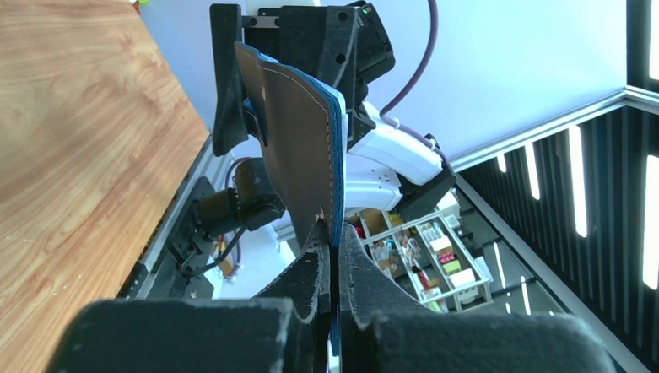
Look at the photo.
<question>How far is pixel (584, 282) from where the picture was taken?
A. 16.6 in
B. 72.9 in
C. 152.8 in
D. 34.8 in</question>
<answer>C. 152.8 in</answer>
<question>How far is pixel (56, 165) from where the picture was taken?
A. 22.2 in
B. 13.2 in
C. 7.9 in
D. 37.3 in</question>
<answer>B. 13.2 in</answer>
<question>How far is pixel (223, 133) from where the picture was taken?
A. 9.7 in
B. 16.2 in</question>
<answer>A. 9.7 in</answer>
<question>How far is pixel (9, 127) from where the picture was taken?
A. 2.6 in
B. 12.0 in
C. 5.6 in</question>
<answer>B. 12.0 in</answer>
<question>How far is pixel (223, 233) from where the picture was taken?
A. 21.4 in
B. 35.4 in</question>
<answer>A. 21.4 in</answer>
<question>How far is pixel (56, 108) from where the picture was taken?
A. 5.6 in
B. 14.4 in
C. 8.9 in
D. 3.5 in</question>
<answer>B. 14.4 in</answer>
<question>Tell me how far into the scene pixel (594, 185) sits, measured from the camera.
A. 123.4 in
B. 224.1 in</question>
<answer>A. 123.4 in</answer>
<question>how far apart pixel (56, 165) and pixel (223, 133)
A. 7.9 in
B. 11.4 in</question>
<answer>A. 7.9 in</answer>
